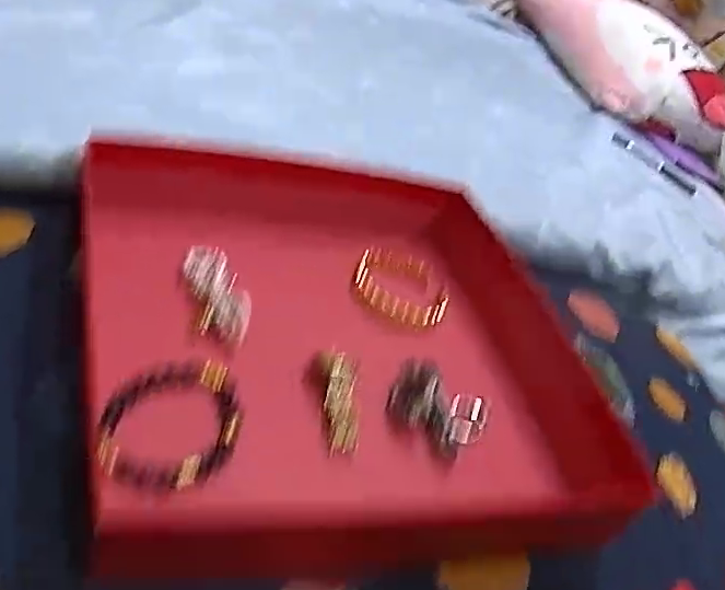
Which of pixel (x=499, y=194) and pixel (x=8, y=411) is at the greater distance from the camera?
pixel (x=499, y=194)
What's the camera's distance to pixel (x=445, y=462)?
310 mm
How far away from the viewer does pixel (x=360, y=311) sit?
376 mm
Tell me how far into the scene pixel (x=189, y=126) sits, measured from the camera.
411 mm
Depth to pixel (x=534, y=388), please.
364 mm
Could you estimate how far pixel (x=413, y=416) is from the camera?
316 mm
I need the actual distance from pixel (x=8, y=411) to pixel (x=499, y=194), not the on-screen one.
383 mm
